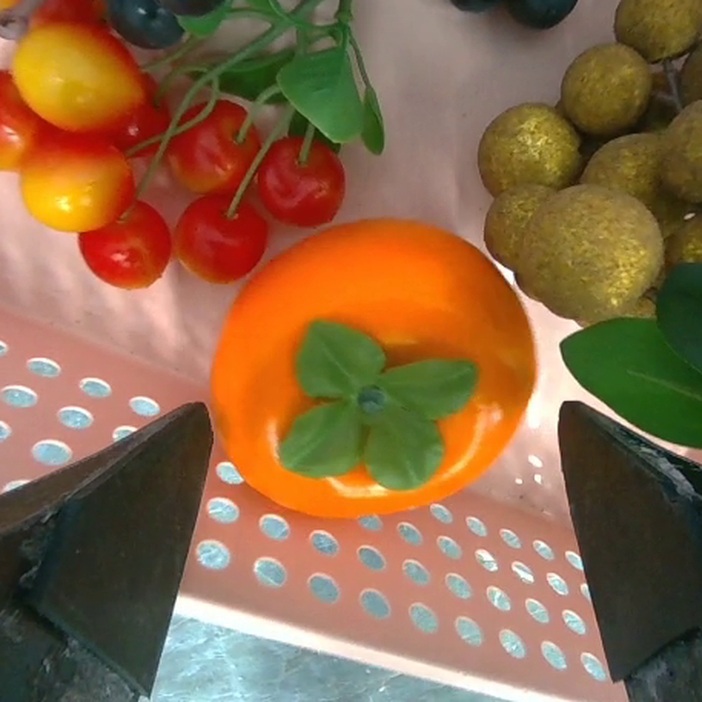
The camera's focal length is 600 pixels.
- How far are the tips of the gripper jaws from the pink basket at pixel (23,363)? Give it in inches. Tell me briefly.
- approx 4.0 inches
